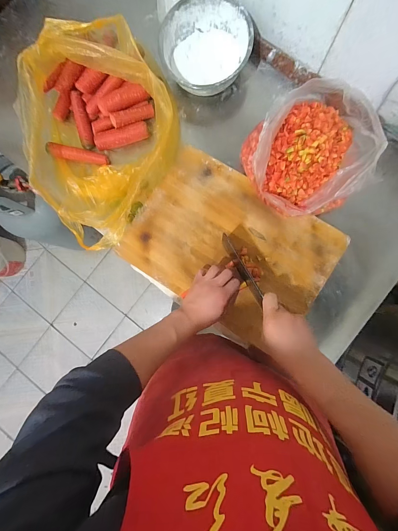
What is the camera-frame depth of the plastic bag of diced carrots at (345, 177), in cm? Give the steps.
Edges: (316, 78), (316, 214)
Actual span across the view ≈ 27.2 cm
Span in pixels = 214 − 78 = 136 px
Focal length ≈ 250 px
Distance from the camera = focal length × actual span / span in pixels = 250 × 27.2 / 136 = 50.0 cm
